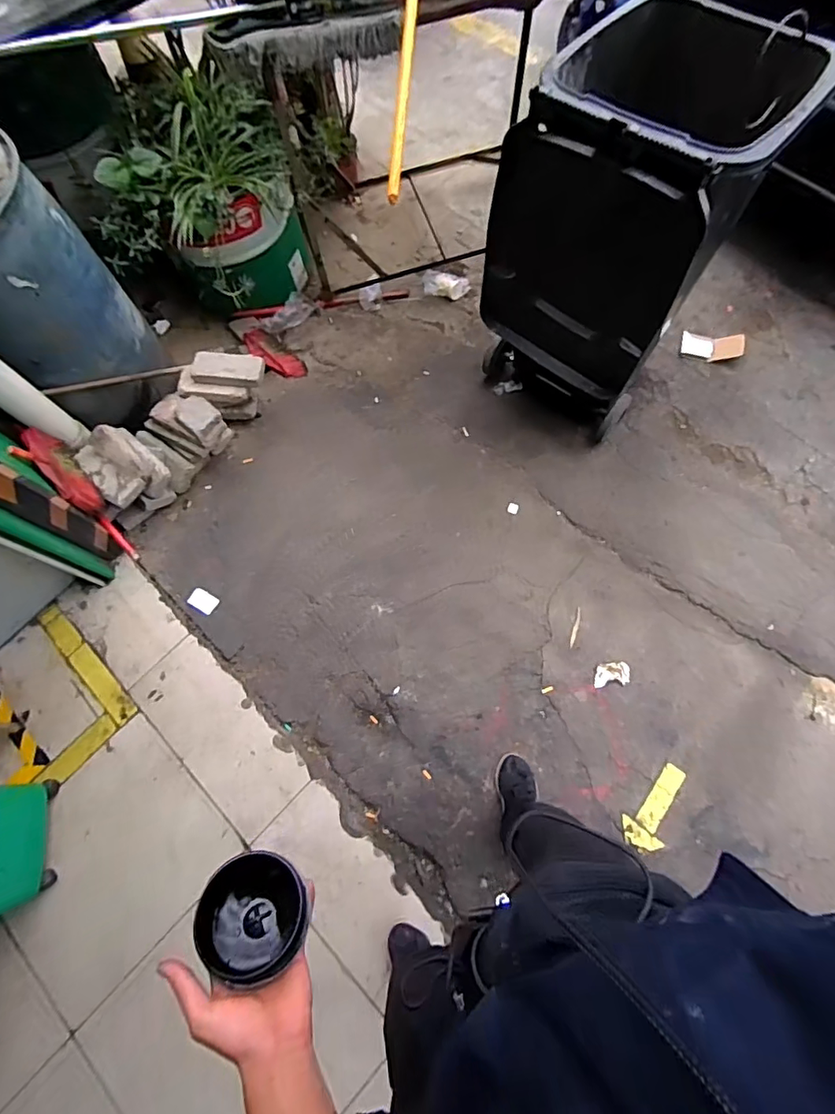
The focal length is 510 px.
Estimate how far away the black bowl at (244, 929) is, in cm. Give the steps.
Endpoints: (252, 850), (252, 989)
Real size ≈ 14.1 cm
Size in pixels = 989 - 850 = 139 px
Depth = focal length × real size / size in pixels = 510 × 14.1 / 139 = 51.7 cm
